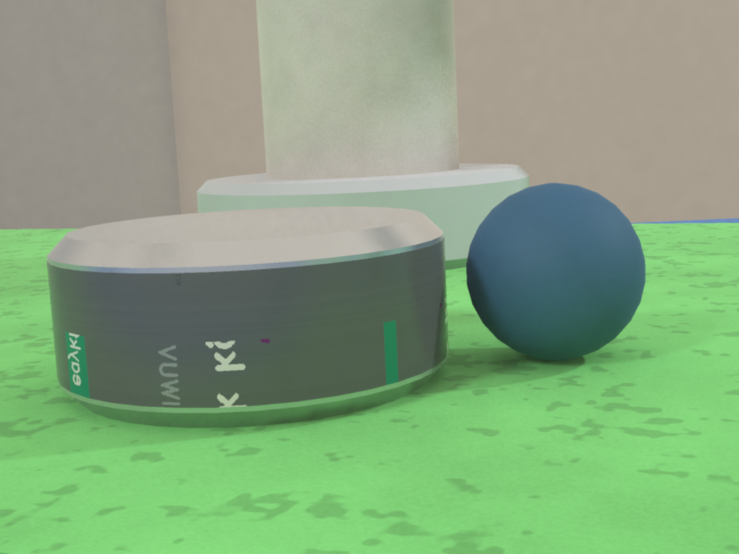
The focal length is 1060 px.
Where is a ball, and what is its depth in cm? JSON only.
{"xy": [556, 271], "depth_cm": 22.0}
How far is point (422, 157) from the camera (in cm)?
41.7
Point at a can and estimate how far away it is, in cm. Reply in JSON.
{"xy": [248, 314], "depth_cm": 19.1}
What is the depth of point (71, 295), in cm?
20.5
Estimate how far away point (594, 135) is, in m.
3.509
